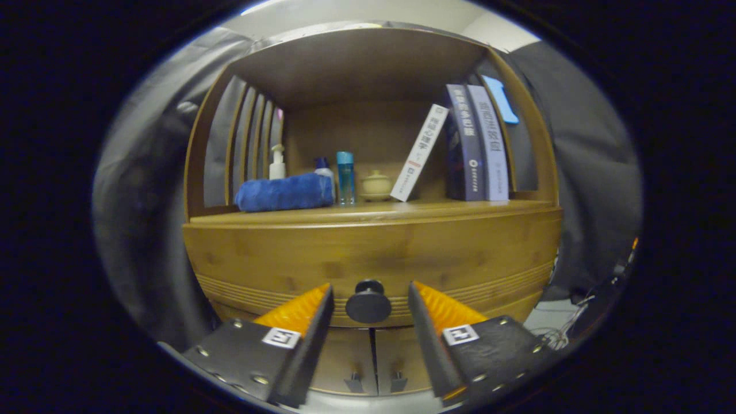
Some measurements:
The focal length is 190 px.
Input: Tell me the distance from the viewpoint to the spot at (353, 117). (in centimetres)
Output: About 49.8 centimetres.
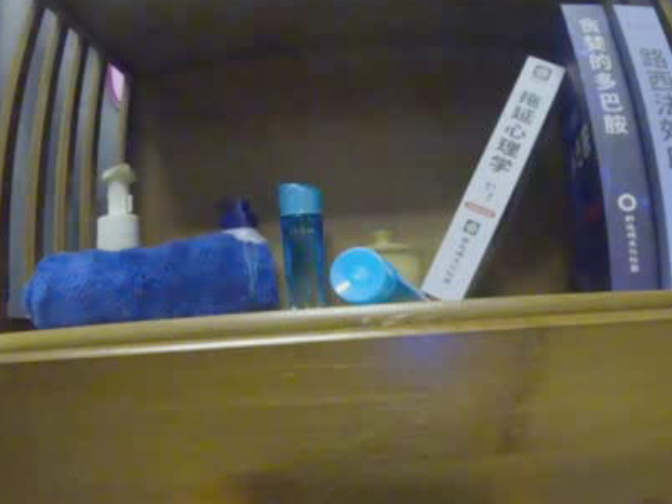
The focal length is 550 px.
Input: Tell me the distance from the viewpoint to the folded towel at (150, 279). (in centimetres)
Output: About 33.9 centimetres.
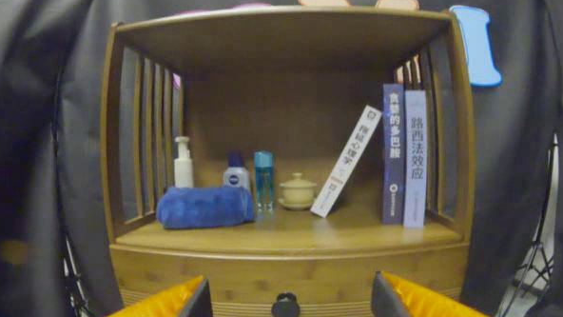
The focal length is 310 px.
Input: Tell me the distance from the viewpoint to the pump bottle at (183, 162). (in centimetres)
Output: About 67.2 centimetres.
